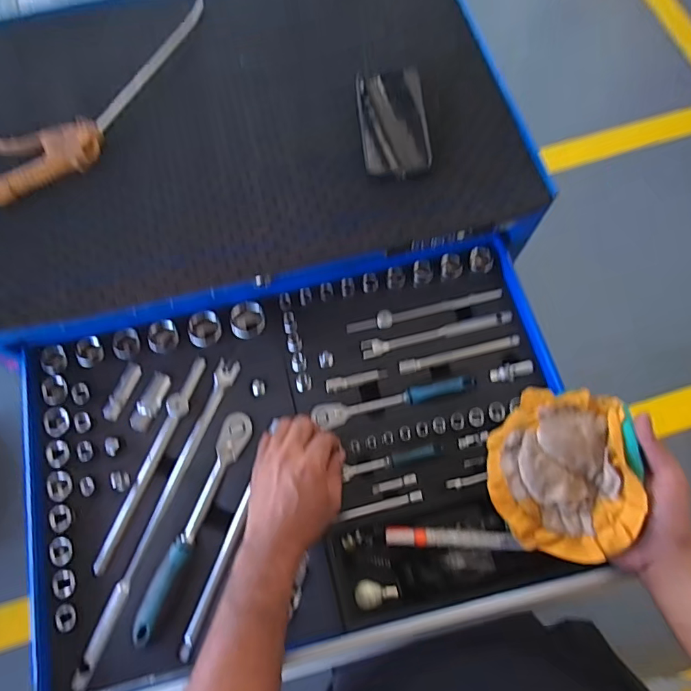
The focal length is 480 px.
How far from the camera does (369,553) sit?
1.683 ft

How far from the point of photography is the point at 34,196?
0.559 m

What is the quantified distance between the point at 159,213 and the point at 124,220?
0.134 ft

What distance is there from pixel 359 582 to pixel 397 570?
4.3 centimetres

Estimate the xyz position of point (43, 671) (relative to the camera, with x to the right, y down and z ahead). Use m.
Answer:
(-0.290, 0.314, 0.441)

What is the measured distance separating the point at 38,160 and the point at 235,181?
9.11 inches

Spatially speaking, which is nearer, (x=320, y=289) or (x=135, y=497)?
(x=135, y=497)

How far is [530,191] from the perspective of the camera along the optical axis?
0.545 metres

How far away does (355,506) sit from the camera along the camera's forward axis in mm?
511

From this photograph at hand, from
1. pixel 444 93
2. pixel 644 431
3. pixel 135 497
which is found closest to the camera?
pixel 644 431

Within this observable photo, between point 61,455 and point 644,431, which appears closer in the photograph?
point 644,431

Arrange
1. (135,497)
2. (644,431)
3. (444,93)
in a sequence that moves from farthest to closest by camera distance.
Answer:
(444,93) → (135,497) → (644,431)

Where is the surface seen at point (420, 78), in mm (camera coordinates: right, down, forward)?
(90, -319, 593)

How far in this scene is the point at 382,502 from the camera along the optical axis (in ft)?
1.678

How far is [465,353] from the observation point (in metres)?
0.574

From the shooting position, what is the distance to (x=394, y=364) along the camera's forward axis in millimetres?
563

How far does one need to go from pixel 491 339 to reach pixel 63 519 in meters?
0.518

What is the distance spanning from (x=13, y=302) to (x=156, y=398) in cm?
17.7

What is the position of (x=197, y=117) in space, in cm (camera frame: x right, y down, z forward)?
(-18.3, -28.0, 59.9)

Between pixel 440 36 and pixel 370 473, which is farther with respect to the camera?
pixel 440 36

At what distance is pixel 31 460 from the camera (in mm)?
512

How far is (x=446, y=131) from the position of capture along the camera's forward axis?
57.3cm

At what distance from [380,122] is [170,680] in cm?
63.2
